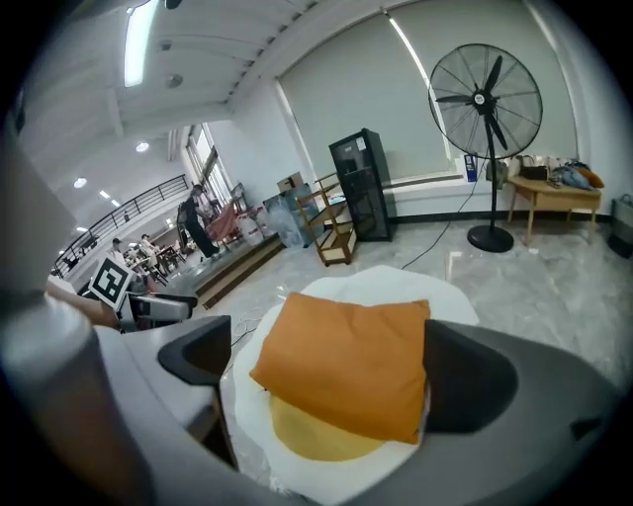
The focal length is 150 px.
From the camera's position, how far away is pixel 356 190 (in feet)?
4.29

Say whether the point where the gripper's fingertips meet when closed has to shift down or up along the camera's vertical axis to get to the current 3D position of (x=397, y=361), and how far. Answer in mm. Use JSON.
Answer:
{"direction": "down", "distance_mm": 208}

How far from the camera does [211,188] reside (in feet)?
14.52

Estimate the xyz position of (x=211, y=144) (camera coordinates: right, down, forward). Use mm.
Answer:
(-3167, -3032, 3156)

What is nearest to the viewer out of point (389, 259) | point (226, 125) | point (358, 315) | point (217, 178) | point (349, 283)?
point (358, 315)

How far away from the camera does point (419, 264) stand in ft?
3.31

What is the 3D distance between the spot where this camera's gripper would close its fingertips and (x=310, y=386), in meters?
0.34

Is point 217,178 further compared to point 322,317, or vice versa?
point 217,178

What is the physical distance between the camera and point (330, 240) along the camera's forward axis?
1.69m

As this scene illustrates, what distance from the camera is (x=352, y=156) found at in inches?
45.23

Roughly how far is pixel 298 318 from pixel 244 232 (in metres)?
2.26

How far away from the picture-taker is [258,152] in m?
2.18

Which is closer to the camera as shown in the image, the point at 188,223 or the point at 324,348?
the point at 324,348

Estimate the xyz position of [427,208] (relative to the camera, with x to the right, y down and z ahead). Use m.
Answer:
(1.125, -0.452, 1.364)

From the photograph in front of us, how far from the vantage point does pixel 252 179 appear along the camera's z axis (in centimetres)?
261.0

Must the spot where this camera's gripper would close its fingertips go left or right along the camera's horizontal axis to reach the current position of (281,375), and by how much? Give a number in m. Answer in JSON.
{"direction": "left", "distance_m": 0.101}

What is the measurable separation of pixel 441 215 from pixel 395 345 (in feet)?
5.23

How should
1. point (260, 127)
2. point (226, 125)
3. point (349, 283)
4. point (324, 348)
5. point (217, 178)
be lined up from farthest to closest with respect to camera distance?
point (217, 178)
point (226, 125)
point (260, 127)
point (349, 283)
point (324, 348)

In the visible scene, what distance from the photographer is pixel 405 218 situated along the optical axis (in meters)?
1.57

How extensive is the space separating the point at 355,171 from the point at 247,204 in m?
2.72

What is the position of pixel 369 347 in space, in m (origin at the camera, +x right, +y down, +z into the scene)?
(0.121, 0.247, 0.332)

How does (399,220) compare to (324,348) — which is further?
(399,220)

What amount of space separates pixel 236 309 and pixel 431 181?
8.210 ft

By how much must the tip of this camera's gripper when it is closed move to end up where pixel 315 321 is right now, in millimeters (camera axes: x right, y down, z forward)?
(-14, 173, 339)

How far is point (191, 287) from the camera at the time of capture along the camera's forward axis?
173.7cm

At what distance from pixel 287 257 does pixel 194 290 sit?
4.622 feet

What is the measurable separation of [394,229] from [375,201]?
43.6 centimetres
